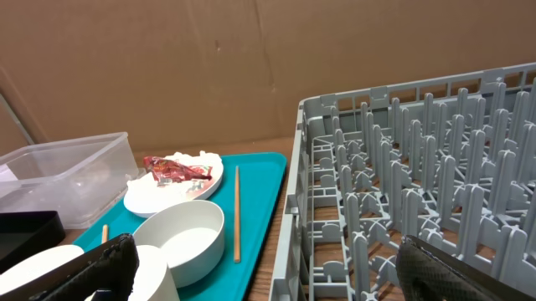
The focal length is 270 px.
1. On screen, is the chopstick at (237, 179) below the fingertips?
no
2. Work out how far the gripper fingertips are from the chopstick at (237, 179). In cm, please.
41.4 cm
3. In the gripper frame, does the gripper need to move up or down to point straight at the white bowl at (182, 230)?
down
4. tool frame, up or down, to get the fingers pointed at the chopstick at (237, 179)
down
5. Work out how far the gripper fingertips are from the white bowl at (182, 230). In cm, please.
32.8 cm
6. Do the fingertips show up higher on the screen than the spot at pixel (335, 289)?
yes
